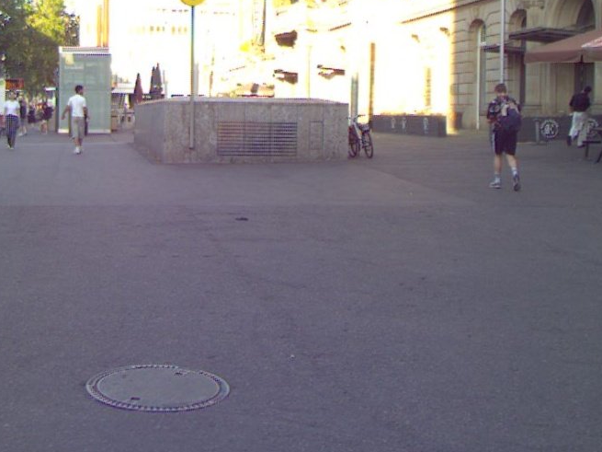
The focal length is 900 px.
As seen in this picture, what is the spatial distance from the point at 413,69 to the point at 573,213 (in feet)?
121

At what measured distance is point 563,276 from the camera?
8310 millimetres

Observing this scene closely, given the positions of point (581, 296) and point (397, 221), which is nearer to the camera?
point (581, 296)

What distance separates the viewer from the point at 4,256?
8035 millimetres

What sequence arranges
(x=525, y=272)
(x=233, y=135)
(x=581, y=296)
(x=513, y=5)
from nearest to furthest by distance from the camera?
(x=581, y=296) → (x=525, y=272) → (x=233, y=135) → (x=513, y=5)

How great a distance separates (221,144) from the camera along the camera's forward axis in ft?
68.1

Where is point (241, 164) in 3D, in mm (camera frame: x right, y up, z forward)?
(-1252, 1227, 18531)

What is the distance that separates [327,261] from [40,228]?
330 centimetres

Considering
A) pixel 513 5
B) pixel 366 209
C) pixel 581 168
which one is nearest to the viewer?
pixel 366 209

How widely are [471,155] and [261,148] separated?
15.4ft

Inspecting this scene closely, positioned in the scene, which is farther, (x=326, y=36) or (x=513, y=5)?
(x=326, y=36)

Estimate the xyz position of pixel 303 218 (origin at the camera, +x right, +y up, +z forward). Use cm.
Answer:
(1, 10, 1103)

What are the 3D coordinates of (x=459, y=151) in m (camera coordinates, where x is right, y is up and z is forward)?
(3.64, 1.71, 21.83)

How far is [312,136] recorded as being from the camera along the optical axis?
21252 mm

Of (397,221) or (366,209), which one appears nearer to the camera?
(397,221)

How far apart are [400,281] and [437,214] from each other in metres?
4.13

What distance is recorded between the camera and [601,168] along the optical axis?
60.5 ft

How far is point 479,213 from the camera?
12.2 metres

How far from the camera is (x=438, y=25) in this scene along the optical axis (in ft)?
146

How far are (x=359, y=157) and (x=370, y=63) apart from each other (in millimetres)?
29931

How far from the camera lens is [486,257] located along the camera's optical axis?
910cm

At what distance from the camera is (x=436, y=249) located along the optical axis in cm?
940

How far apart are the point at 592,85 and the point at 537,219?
1911 cm
